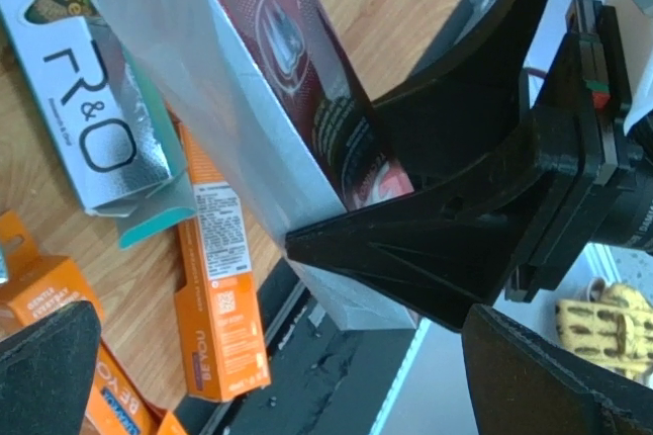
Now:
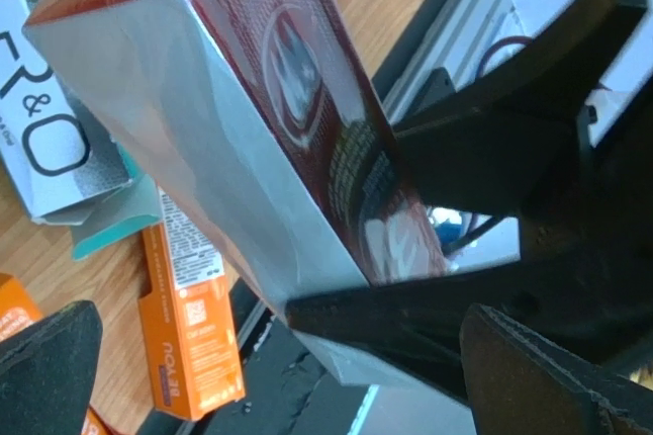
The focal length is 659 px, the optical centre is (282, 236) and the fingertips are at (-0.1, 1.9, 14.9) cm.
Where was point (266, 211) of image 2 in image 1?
[265, 144]
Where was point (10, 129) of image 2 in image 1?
[69, 132]
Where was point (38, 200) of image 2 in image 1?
[91, 193]
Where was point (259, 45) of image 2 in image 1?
[253, 11]
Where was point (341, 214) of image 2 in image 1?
[324, 155]
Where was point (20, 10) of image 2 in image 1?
[81, 30]
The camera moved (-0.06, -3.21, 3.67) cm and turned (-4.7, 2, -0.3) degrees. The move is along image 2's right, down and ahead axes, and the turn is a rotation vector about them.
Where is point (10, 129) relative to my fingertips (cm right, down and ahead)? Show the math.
In image 1: (69, 132)
Lens distortion: small
Without the rotation = (69, 132) rotated by (4.7, -2, 0.3) degrees = (40, 73)
Disparity in y = 73 - 129 = -56 px
Pixels from centre = 73 - 236 = -163 px
Depth = (focal length * move down - pixels from centre * move ahead) / disparity = (659 * (-3.21) - (-163) * 3.67) / (-56) = (-2115.39 - (-598.21)) / (-56) = -1517.18 / (-56) = 27.1 cm
Right of the camera = (x - centre x) * depth / focal length = (10 - 282) * 27.1 / 659 = -11.2 cm
Down from the camera = (y - centre y) * depth / focal length = (129 - 236) * 27.1 / 659 = -4.4 cm
From the fingertips = (right, down, depth) - fingertips = (-11.2, -4.4, 27.1) - (-0.1, 1.9, 14.9) = (-11.1, -6.3, 12.2) cm
Between the fingers? no
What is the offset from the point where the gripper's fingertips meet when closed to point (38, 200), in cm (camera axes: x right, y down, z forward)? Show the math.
In image 1: (91, 193)
Lens distortion: small
Without the rotation = (91, 193) rotated by (4.7, -2, 0.3) degrees = (64, 136)
Disparity in y = 136 - 200 = -64 px
Pixels from centre = 136 - 236 = -100 px
Depth = (focal length * move down - pixels from centre * move ahead) / disparity = (659 * (-3.21) - (-100) * 3.67) / (-64) = (-2115.39 - (-367)) / (-64) = -1748.39 / (-64) = 27.3 cm
Right of the camera = (x - centre x) * depth / focal length = (38 - 282) * 27.3 / 659 = -10.1 cm
Down from the camera = (y - centre y) * depth / focal length = (200 - 236) * 27.3 / 659 = -1.5 cm
From the fingertips = (right, down, depth) - fingertips = (-10.1, -1.5, 27.3) - (-0.1, 1.9, 14.9) = (-10.0, -3.4, 12.4) cm
Between the fingers? no
